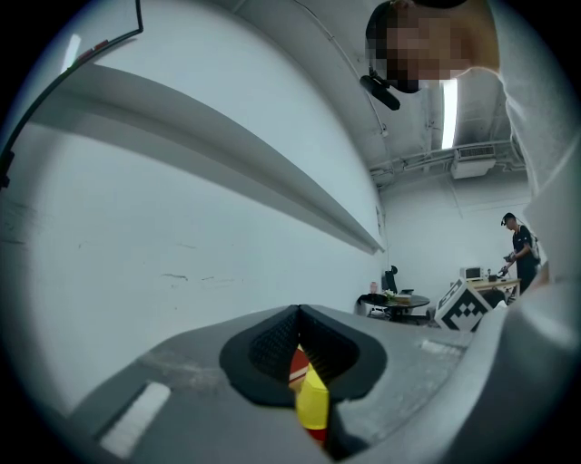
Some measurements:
Input: Work out which of the point at (281,142) and the point at (210,309) is closer to the camera. Tell me briefly.
Output: The point at (210,309), I think.
Input: Between the point at (290,114) and the point at (210,309), how far is it? Round it. Tell me briefly.
Output: Roughly 95 cm.
Input: how far away is the point at (410,318) from the camera in this shot
Round it. Tell me briefly.
Output: Close to 196 cm.
Input: How much farther off is the point at (399,280) than the point at (230,312)? Round it. Tell me briefly.
Output: 198 cm farther.
Input: How far is the point at (399,280) from the point at (230,312)? Round it. Tell me briefly.
Output: About 325 cm.
Input: Estimate depth: the point at (290,114). Round it. Tell me briefly.
Output: Its depth is about 58 cm.
Input: In this picture, how far from the camera is the point at (390,283)? Round it. Tell me briefly.
Output: Estimated at 236 cm.
Input: how far apart the point at (410,318) and the point at (390,283)
Round it. Tell me briefly.
Output: Around 85 cm.
